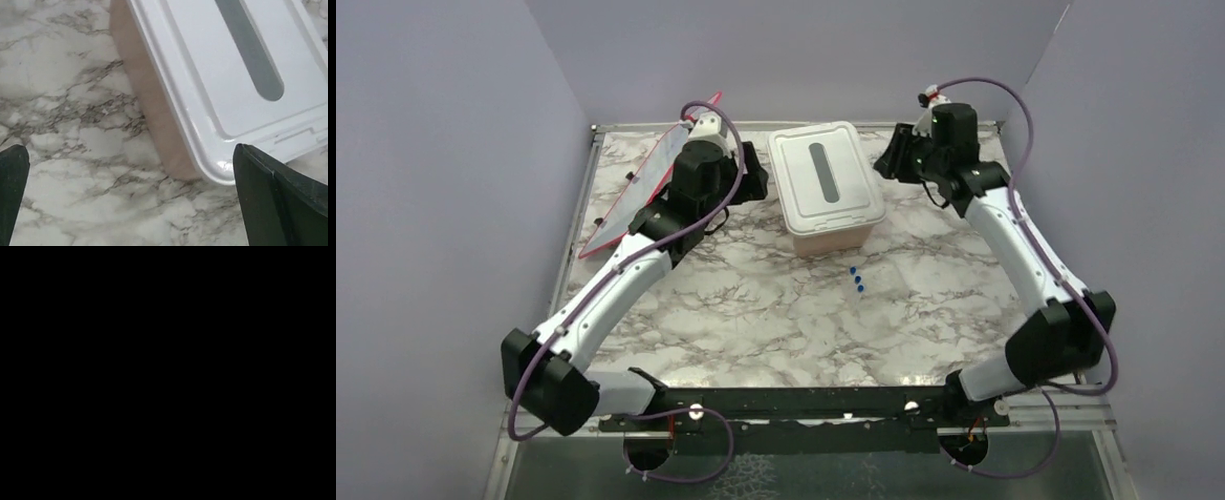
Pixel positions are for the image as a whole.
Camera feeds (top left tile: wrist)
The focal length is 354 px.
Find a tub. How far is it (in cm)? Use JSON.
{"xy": [143, 95], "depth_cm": 45.5}
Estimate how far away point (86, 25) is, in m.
0.50
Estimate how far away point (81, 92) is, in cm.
46.5
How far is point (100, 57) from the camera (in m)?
0.49
